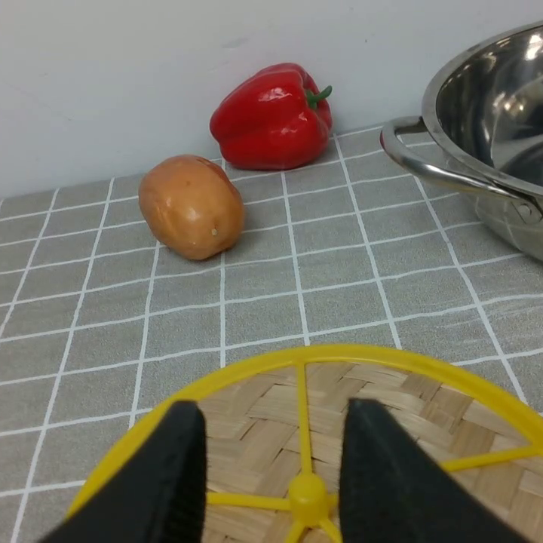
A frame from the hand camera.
Suppose a toss meant for the lid hit the potato instead. Did it go wide to the left or right of the target, as seen by the camera? left
Would a person facing the camera see the potato to the right of the lid? yes
If this image were a map with north pointing down, which of the lid or the potato would lie further north? the lid
If the photo is rotated 90 degrees clockwise, which ends up farther right: the potato or the lid? the potato
